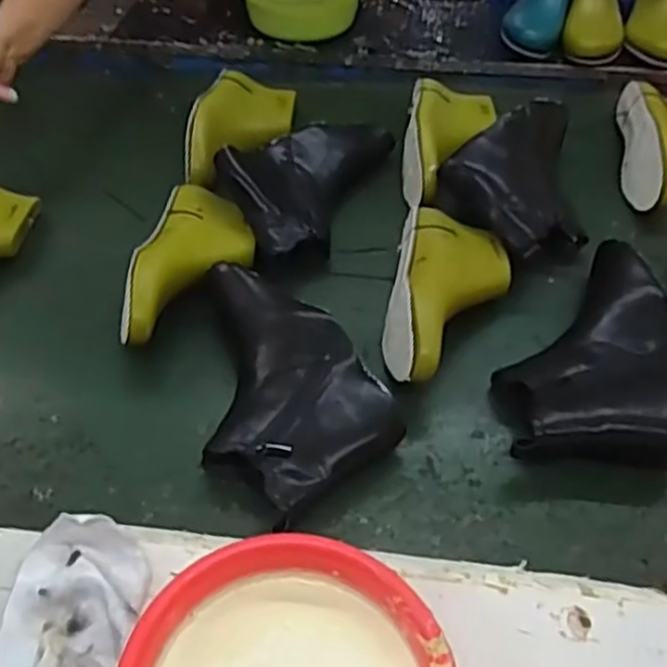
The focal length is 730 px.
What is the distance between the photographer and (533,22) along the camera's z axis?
104.0 cm

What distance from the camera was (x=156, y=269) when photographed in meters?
0.68

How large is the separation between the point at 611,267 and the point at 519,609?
1.223 feet

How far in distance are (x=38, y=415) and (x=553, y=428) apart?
1.497ft

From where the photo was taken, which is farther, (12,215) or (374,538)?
(12,215)

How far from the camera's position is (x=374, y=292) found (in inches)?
29.25

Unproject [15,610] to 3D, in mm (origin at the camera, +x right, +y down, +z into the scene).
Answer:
(-218, 190, 482)

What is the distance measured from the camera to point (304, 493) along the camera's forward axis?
0.57m

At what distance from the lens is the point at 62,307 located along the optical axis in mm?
764

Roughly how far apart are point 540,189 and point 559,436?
320 mm

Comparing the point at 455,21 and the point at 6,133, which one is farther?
the point at 455,21

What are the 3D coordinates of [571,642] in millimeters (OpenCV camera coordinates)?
(162, 210, 491)

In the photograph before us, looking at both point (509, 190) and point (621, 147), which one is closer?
point (509, 190)

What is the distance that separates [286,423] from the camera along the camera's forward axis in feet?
1.98

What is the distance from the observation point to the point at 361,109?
0.99m

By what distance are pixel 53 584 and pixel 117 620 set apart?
0.197 ft

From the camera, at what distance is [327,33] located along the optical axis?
1062 millimetres

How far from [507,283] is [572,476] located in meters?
0.20

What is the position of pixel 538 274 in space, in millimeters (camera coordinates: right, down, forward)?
(220, -63, 793)

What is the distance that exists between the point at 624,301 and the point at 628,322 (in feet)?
0.08

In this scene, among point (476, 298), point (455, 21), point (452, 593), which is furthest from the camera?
point (455, 21)

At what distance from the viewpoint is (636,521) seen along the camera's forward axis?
59.1cm

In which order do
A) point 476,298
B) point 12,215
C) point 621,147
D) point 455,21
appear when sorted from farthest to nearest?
point 455,21 → point 621,147 → point 12,215 → point 476,298
